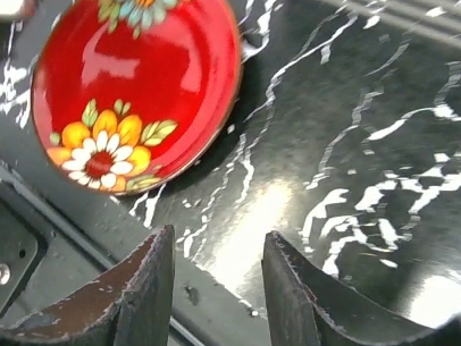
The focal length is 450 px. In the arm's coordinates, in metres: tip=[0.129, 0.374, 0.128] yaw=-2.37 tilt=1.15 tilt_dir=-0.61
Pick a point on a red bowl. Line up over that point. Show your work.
Red bowl: at (139, 70)
Where the gripper would land: (295, 261)
Offset right in the image ≈ -0.098 m
Offset up in the image ≈ 0.132 m
Image right, in the arm's axes = (cos(yaw), sin(yaw)) = (cos(-2.37), sin(-2.37)) = (-0.717, -0.697)
Image up, in the arm's axes = (-sin(yaw), cos(yaw)) = (0.697, -0.717)
Move = offset right × image right + offset up × image up = -0.098 × (-0.717, -0.697) + 0.132 × (0.697, -0.717) = (0.162, -0.026) m
New position = tip + move = (0.129, 0.374) + (0.162, -0.026) = (0.291, 0.348) m
Distance to move = √(0.162² + (-0.026)²) = 0.164 m
Lined up already (within 0.02 m)? 0.164 ≥ 0.02, so no
